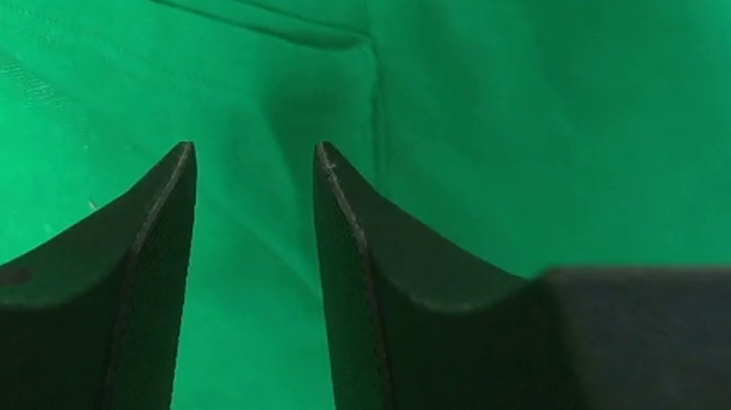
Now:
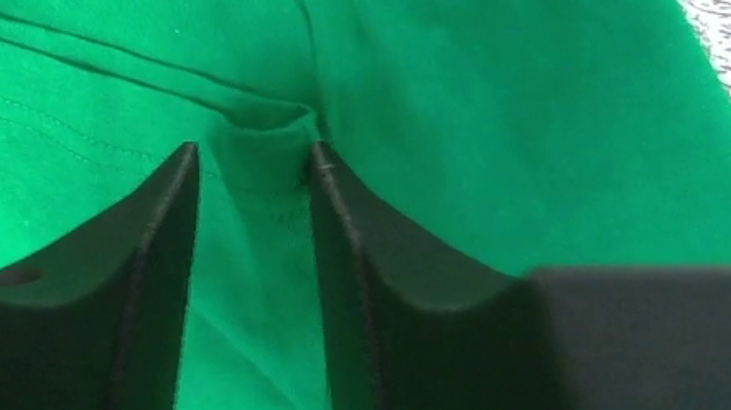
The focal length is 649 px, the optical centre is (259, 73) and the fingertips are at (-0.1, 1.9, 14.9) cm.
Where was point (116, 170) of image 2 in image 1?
[175, 93]
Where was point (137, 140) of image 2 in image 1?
[196, 65]
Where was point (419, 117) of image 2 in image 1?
[458, 42]
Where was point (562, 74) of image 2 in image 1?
[594, 4]
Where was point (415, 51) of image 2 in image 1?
out of view
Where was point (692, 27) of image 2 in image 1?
out of view
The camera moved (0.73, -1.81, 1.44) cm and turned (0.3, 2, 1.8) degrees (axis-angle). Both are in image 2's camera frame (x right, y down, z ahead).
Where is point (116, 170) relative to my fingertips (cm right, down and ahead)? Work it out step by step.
Same point in image 1: (175, 93)
Lens distortion: small
With the camera's turn undone = (175, 93) rotated by (-0.3, -2, -1.8) degrees = (153, 100)
Shift in y = 100 - 170 = -70 px
Pixels from centre = 100 - 73 = 27 px
Depth = (focal length * move down - pixels from centre * move ahead) / shift = (649 * (-1.81) - 27 * 1.44) / (-70) = (-1174.69 - 38.88) / (-70) = -1213.57 / (-70) = 17.3 cm
Right of the camera = (x - centre x) * depth / focal length = (116 - 259) * 17.3 / 649 = -3.8 cm
Down from the camera = (y - centre y) * depth / focal length = (170 - 73) * 17.3 / 649 = 2.6 cm
Offset = (right, down, depth) - fingertips = (-3.8, 2.6, 17.3) - (-0.1, 1.9, 14.9) = (-3.7, 0.7, 2.4) cm
Between the fingers? no
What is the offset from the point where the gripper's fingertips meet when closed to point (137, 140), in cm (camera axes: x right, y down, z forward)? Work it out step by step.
Same point in image 1: (196, 65)
Lens distortion: small
With the camera's turn undone = (196, 65) rotated by (-0.3, -2, -1.8) degrees = (173, 71)
Shift in y = 71 - 140 = -69 px
Pixels from centre = 71 - 73 = -2 px
Depth = (focal length * move down - pixels from centre * move ahead) / shift = (649 * (-1.81) - (-2) * 1.44) / (-69) = (-1174.69 - (-2.88)) / (-69) = -1171.81 / (-69) = 17.0 cm
Right of the camera = (x - centre x) * depth / focal length = (137 - 259) * 17.0 / 649 = -3.2 cm
Down from the camera = (y - centre y) * depth / focal length = (140 - 73) * 17.0 / 649 = 1.8 cm
Offset = (right, down, depth) - fingertips = (-3.2, 1.8, 17.0) - (-0.1, 1.9, 14.9) = (-3.1, -0.1, 2.1) cm
Between the fingers? maybe
